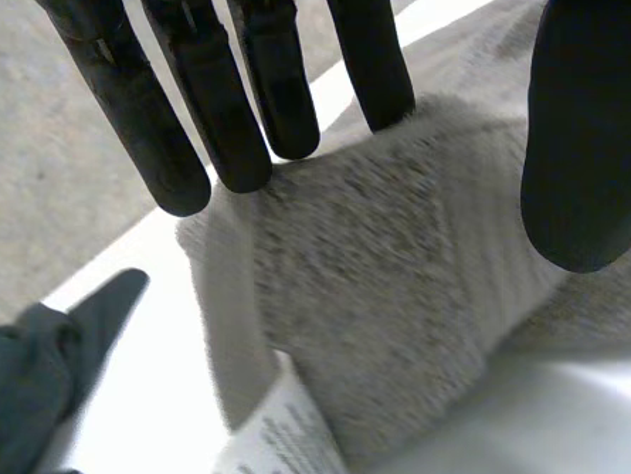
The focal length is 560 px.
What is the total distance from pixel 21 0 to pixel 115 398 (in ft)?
1.470

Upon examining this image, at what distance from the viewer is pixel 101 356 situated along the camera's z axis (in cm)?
33.9

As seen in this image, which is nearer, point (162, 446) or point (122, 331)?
point (162, 446)

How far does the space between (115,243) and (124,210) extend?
0.037 m

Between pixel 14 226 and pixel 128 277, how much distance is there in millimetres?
254

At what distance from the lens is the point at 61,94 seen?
0.584 metres

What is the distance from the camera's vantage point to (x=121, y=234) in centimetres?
63.0

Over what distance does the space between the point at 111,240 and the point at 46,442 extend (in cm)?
37.8

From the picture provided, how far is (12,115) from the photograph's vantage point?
56.7 cm

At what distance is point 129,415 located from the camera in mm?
274

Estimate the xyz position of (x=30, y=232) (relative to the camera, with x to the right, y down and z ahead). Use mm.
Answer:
(-294, -5, 590)

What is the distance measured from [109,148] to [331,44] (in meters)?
0.301

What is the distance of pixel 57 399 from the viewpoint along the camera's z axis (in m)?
0.286

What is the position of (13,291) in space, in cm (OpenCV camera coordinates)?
(-31.2, 5.6, 59.1)

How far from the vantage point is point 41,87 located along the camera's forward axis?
1.887ft

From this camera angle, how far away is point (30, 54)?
0.566 m

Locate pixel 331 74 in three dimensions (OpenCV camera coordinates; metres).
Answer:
(0.020, -0.200, 0.683)

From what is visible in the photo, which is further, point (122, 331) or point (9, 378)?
point (122, 331)

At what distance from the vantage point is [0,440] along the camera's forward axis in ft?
0.831

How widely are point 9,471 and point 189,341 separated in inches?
3.77
